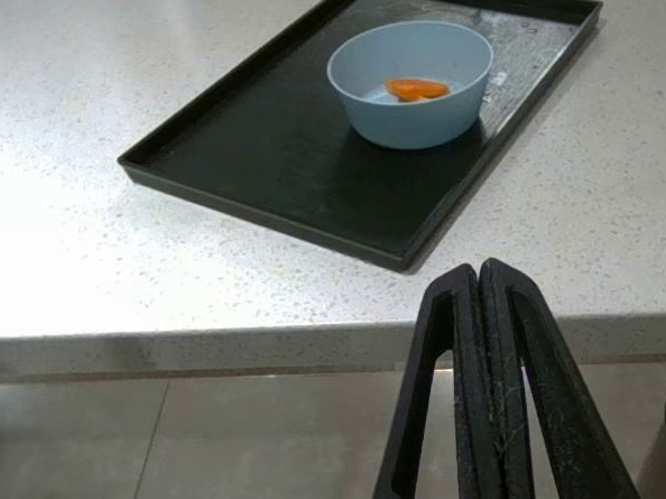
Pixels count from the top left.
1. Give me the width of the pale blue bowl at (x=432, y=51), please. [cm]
about 11.7 cm
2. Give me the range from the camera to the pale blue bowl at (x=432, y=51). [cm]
about 56.8 cm
